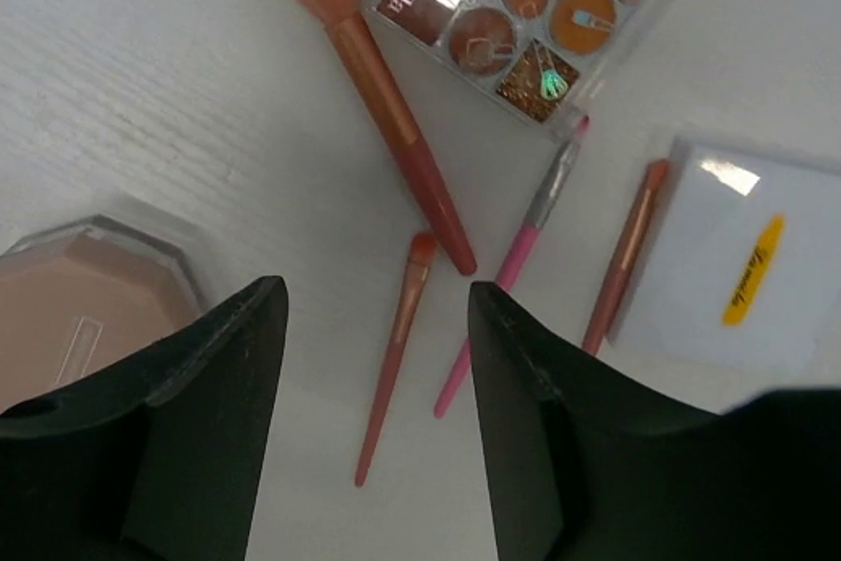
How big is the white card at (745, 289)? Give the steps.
True size: about 7.4 cm
Edge pixels: (720, 365), (789, 162)
Size in the image = sqrt((789 - 720)^2 + (365 - 162)^2) = 214 px
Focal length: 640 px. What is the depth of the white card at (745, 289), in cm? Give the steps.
Depth = focal length * true size / size in the image = 640 * 7.4 / 214 = 22.1 cm
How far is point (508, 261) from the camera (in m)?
0.21
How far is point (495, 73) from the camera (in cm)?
18.2
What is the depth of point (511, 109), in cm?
18.8
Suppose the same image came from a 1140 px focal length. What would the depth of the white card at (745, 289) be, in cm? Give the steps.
Depth = focal length * true size / size in the image = 1140 * 7.4 / 214 = 39.4 cm
